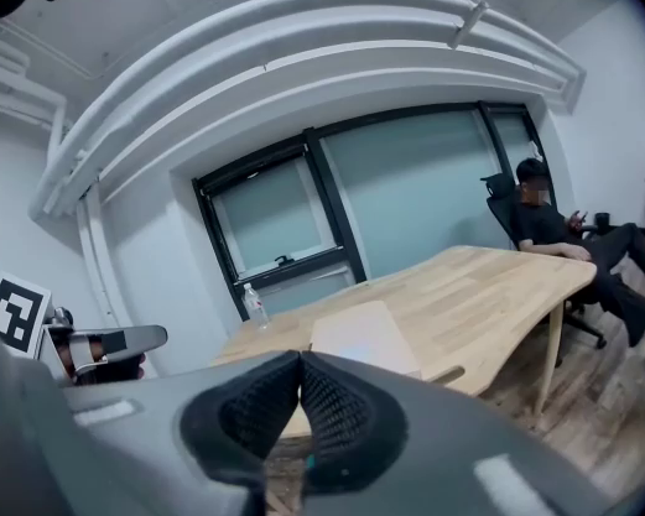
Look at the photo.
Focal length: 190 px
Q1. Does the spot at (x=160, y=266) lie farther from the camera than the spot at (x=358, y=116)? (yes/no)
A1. No.

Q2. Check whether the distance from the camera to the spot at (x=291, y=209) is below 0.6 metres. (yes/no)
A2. No.

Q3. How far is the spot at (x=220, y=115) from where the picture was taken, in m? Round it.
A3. Around 0.9 metres.

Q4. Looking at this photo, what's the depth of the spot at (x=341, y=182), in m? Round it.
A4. Around 1.3 metres.

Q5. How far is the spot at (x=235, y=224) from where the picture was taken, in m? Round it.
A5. Around 1.3 metres.

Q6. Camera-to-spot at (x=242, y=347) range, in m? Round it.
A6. Around 0.7 metres.

